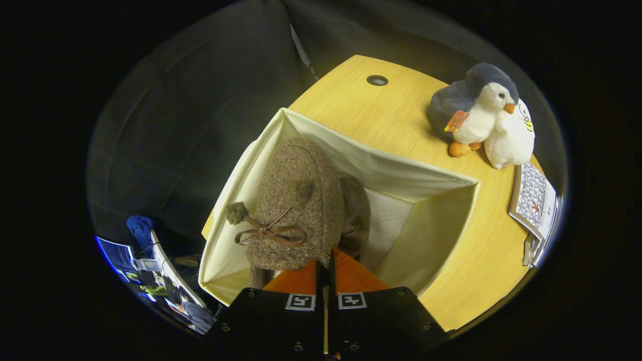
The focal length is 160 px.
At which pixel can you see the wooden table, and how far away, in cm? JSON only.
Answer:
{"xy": [391, 115], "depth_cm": 30.0}

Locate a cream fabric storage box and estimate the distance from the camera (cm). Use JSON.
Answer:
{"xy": [386, 168], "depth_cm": 13.5}

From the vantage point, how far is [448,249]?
0.09 m

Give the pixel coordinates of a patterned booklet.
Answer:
(534,200)

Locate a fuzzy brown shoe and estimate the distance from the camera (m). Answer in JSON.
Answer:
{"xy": [296, 200], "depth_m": 0.124}

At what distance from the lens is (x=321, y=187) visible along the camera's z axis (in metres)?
0.13

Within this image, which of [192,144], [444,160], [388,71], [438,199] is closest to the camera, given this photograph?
[438,199]

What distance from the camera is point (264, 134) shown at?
142 mm

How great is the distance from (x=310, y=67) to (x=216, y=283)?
96.4 cm

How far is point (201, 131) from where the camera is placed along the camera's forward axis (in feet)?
1.56

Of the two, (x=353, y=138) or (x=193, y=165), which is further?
(x=193, y=165)

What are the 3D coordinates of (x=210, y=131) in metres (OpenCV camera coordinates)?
(-0.470, -0.261, 0.511)

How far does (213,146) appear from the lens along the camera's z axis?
22.47 inches

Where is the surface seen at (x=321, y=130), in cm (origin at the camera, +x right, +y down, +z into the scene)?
(-0.4, -5.8, 13.7)

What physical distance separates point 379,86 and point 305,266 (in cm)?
44.4

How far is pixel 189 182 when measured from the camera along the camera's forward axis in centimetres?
56.4

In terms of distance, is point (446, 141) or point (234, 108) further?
point (234, 108)

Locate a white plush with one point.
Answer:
[511, 140]

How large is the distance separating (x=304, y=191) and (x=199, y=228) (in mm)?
1032

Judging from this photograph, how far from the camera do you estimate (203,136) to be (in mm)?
503

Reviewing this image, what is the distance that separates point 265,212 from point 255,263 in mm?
51

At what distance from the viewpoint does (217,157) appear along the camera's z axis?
62.9cm
